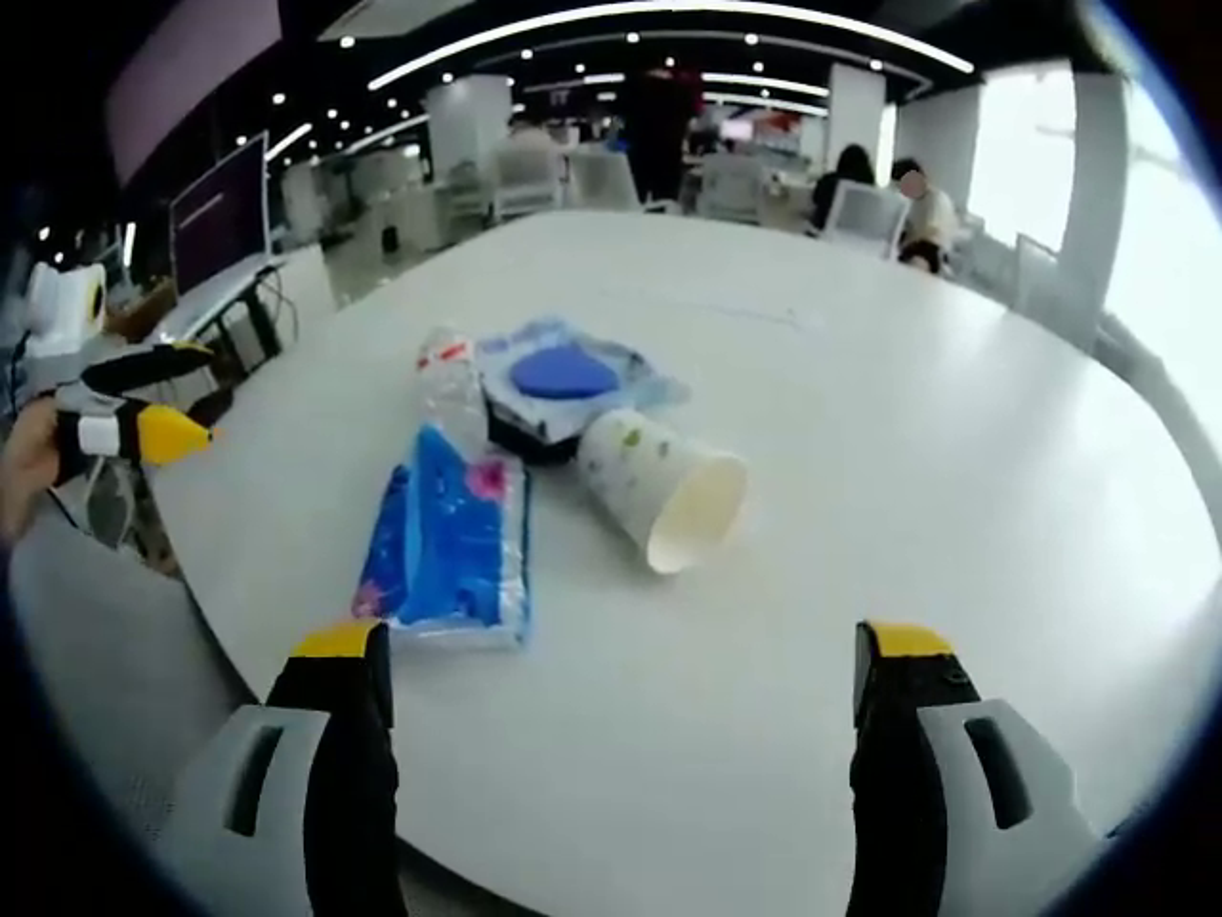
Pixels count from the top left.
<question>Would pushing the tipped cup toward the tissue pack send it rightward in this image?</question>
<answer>No</answer>
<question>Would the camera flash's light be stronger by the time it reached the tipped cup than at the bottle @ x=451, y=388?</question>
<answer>Yes</answer>
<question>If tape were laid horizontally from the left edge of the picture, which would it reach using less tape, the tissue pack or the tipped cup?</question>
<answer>The tissue pack</answer>
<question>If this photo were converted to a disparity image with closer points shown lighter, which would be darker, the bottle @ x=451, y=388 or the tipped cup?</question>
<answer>The bottle</answer>
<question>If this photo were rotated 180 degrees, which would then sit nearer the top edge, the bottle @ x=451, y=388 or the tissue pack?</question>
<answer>The tissue pack</answer>
